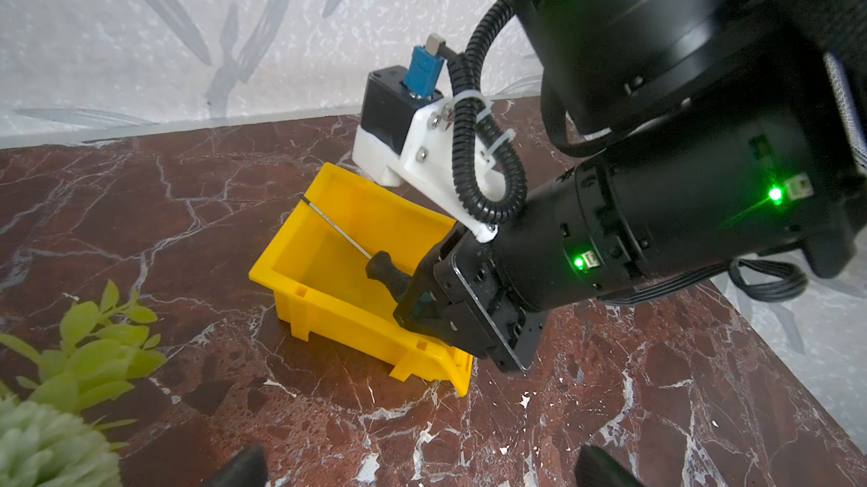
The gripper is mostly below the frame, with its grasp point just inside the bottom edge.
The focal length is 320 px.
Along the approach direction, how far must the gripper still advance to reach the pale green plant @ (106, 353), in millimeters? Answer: 49mm
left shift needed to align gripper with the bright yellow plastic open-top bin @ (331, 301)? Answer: Yep
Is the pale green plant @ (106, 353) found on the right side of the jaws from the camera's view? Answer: Nope
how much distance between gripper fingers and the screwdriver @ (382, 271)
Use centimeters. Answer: 16.2cm
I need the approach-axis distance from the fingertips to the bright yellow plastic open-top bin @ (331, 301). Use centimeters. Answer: 12.7cm
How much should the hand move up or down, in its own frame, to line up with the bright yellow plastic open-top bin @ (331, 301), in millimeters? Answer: Down: 22mm
